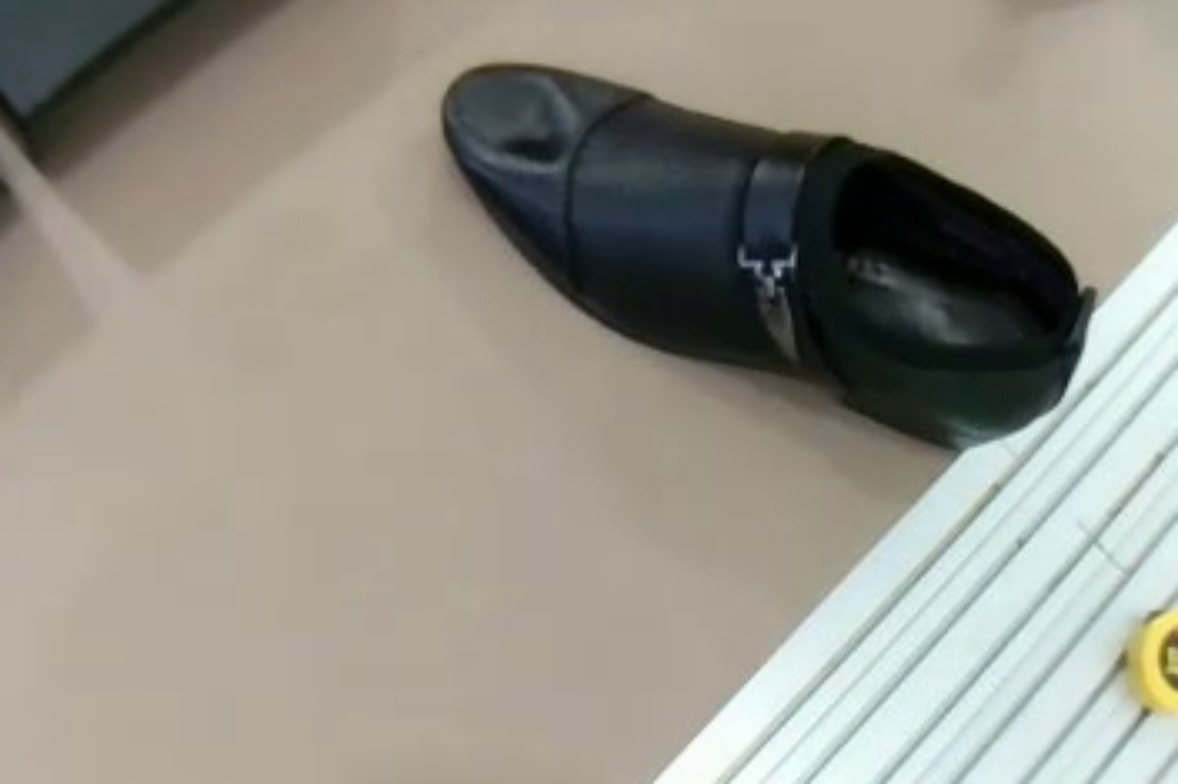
[INFO] the shoe at x=822, y=261 width (real): 93mm
